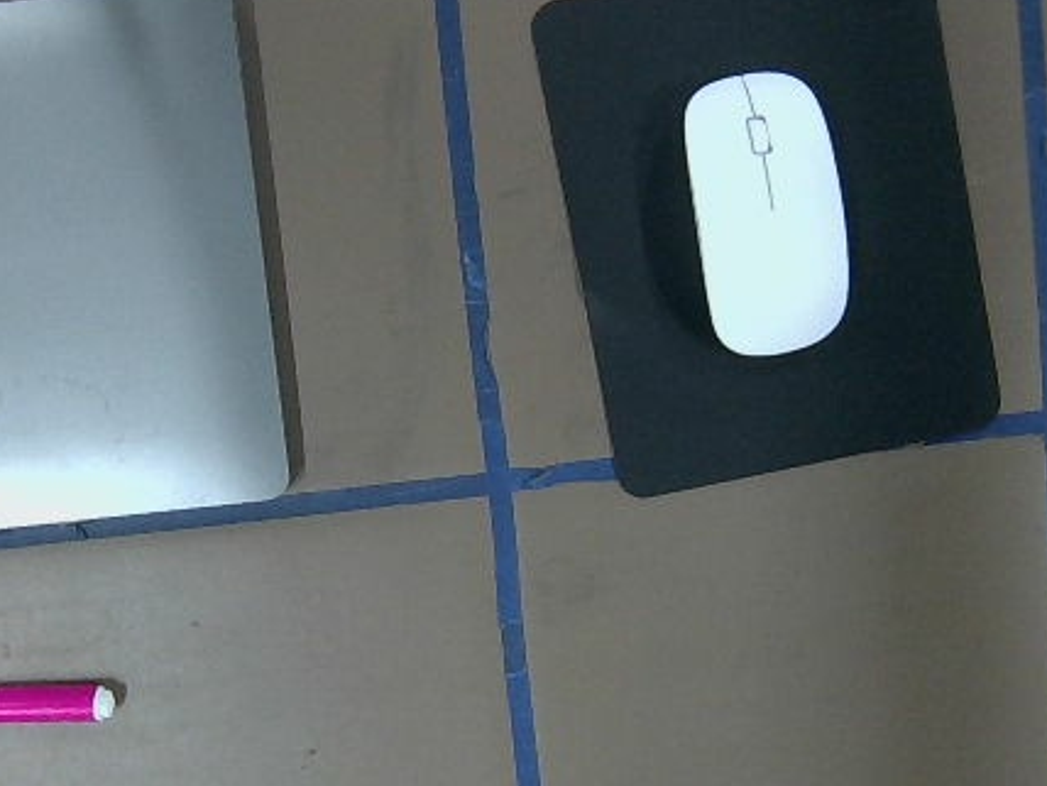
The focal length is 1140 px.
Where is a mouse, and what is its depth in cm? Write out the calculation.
Location: (757, 138)
Edges: (748, 75), (789, 351)
Span in the image = √((789 - 748)² + (351 - 75)²) = 279 px
True span ≈ 11.2 cm
Depth = focal length · true span / span in the image = 1140 · 11.2 / 279 = 45.8 cm
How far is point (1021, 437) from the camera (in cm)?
48.7
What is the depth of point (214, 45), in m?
0.467
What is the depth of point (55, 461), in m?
0.487
